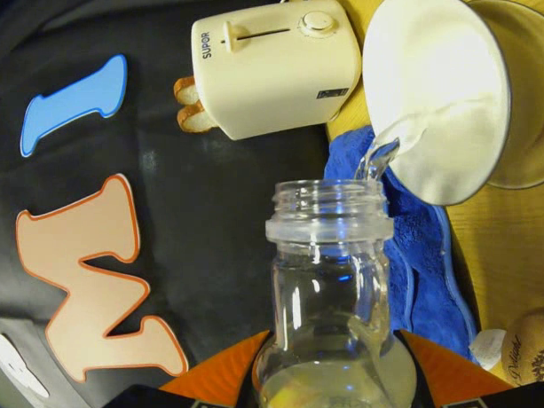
From the camera, how far is pixel (x=131, y=348)? [centimetres] Format: JSON
=> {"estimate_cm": 39.5}
Camera distance of pixel (x=387, y=352)? [centimetres] Format: JSON
=> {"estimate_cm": 8.3}
quick check: pixel (x=137, y=149) or pixel (x=308, y=254) closer to cam? Format: JSON
=> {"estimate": "pixel (x=308, y=254)"}
Pixel (x=387, y=352) is how far from pixel (x=176, y=388)? [centimetres] Format: JSON
=> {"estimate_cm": 8.1}
